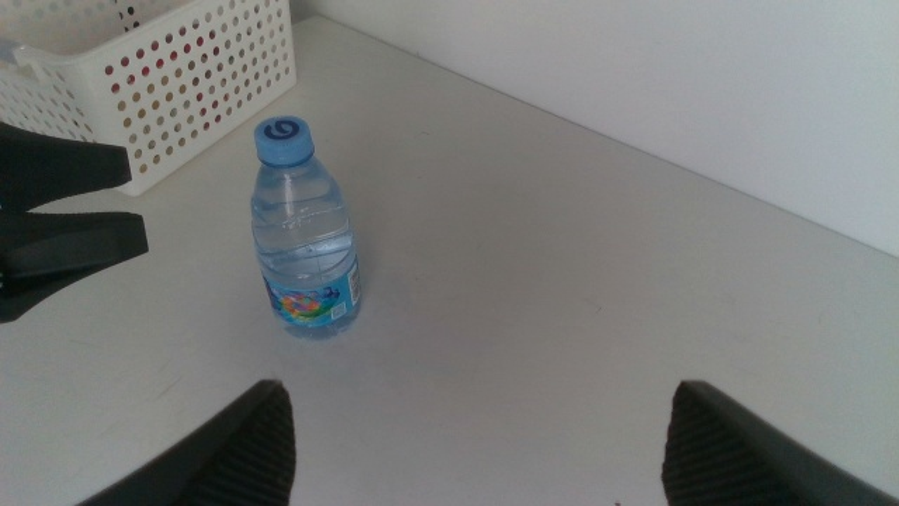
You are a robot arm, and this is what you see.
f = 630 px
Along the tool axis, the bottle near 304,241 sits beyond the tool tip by 10.5 in.
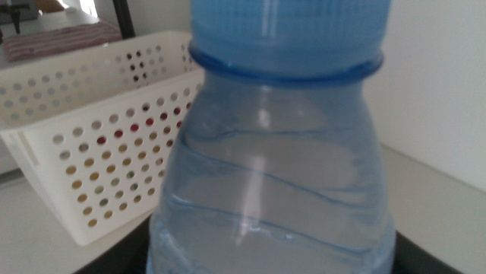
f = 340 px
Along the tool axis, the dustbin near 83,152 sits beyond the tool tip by 6.8 in.
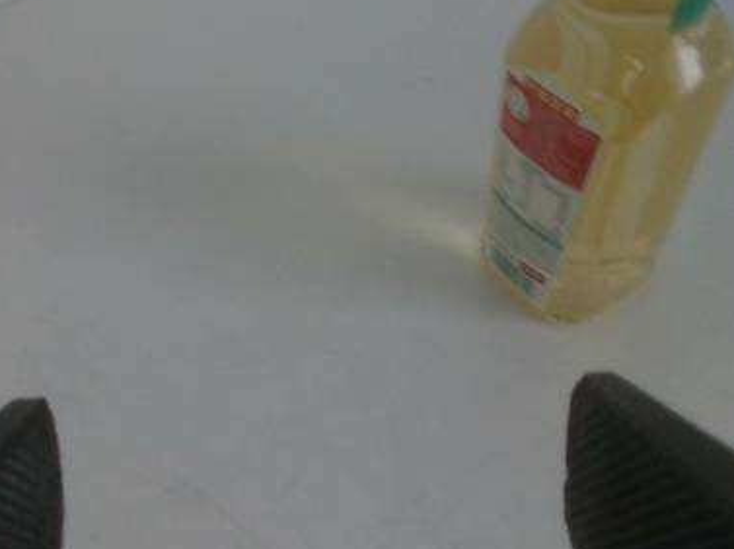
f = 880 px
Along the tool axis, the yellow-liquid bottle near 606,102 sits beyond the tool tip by 6.2 in.
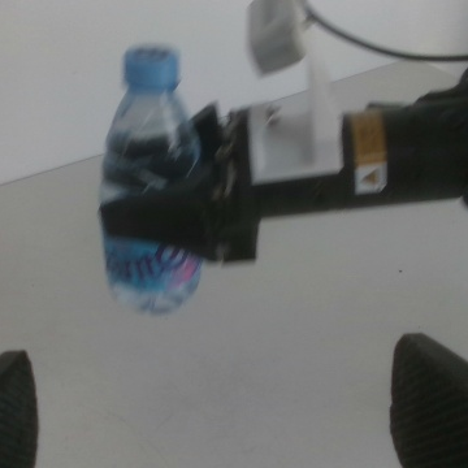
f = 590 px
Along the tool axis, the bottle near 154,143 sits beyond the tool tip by 8.8 in.
